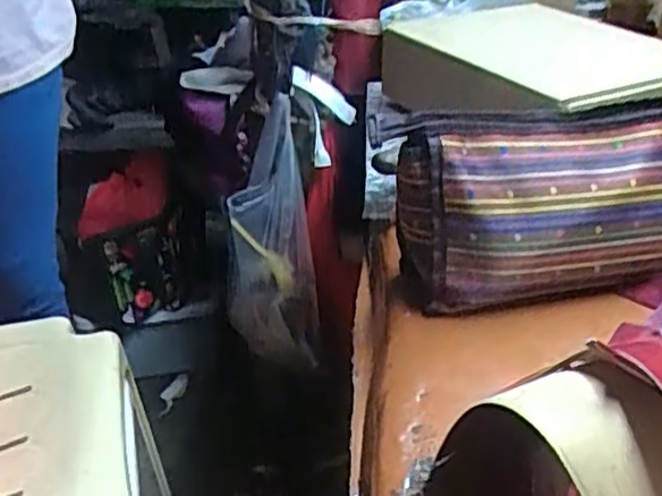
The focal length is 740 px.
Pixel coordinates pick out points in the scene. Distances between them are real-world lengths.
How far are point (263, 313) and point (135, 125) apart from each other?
2.653 ft

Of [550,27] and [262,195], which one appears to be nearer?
[550,27]

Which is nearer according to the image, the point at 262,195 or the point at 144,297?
the point at 262,195

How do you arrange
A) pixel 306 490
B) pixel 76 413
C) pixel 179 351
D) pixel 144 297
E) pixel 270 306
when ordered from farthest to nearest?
pixel 179 351 → pixel 144 297 → pixel 306 490 → pixel 270 306 → pixel 76 413

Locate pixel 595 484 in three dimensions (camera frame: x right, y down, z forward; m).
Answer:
(0.103, 0.092, 0.283)

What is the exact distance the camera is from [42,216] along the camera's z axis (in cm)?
95.7

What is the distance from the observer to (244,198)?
0.969 m

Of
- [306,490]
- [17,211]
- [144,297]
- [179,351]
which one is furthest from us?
[179,351]

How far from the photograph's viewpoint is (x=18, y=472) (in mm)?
699

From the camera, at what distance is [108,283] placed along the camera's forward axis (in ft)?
4.205

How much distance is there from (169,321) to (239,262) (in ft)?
1.255

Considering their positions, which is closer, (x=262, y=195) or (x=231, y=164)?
(x=262, y=195)

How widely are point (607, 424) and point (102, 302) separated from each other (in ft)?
3.777

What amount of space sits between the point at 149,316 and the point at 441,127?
1007 mm

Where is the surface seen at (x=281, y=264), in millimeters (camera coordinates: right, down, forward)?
(-68, 23, 1036)

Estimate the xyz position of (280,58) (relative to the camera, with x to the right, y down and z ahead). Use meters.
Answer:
(-0.066, -0.248, 0.973)

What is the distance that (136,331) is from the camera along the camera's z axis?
138.0 centimetres

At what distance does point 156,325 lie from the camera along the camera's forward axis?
1370mm

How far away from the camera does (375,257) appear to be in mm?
590

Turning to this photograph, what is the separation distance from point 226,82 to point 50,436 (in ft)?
1.778

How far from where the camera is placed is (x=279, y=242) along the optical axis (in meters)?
1.015

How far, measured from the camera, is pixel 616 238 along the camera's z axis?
1.544 ft

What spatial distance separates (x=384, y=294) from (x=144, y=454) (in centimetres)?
58.4
